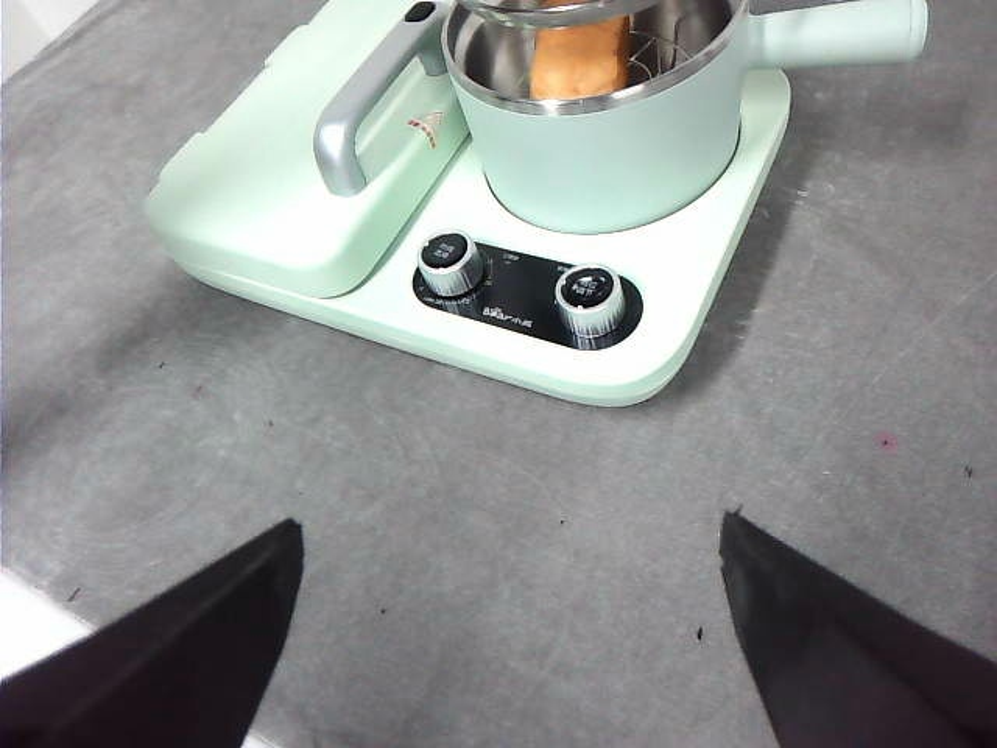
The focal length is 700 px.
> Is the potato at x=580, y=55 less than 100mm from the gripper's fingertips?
no
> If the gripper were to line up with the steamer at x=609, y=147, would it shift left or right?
right
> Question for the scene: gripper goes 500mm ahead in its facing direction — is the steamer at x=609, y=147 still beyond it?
no
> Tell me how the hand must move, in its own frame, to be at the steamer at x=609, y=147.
47mm to the right, then 50mm up, then 251mm forward
